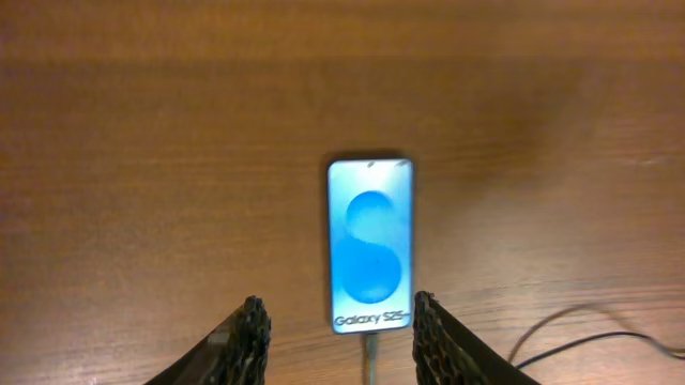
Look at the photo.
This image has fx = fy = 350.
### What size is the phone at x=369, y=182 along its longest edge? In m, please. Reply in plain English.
The object referred to as the phone at x=369, y=182 is roughly 0.156 metres long.

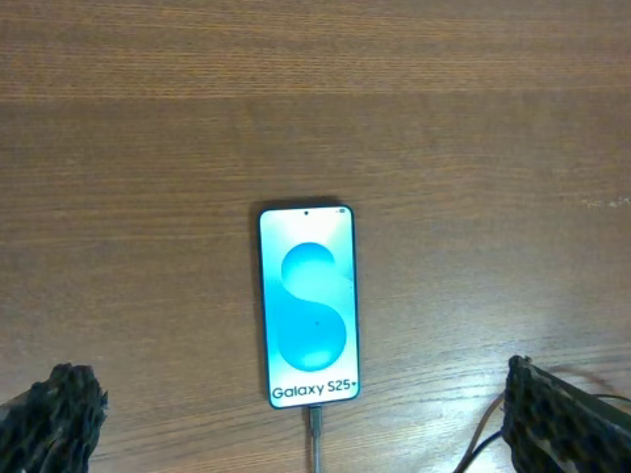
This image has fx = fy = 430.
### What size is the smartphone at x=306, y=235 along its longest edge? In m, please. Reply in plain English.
The object referred to as the smartphone at x=306, y=235 is roughly 0.155 metres long.

